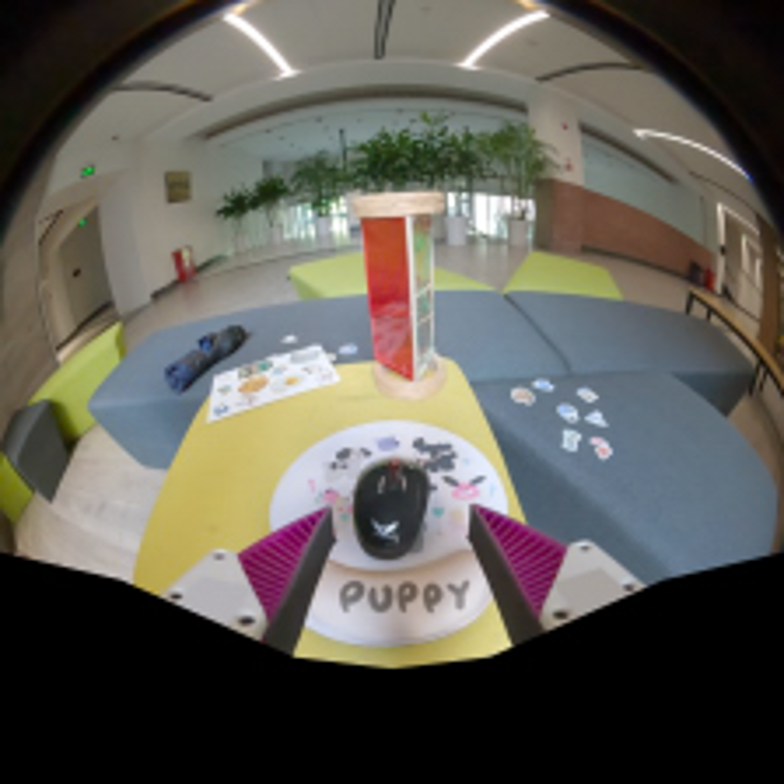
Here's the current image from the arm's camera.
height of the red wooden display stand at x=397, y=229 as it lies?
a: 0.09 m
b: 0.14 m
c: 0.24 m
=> c
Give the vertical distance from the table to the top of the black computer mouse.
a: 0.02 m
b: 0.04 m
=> b
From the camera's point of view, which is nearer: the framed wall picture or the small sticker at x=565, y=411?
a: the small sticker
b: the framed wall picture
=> a
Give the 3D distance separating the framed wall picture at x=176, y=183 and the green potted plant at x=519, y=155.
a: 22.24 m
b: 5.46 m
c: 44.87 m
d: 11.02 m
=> b
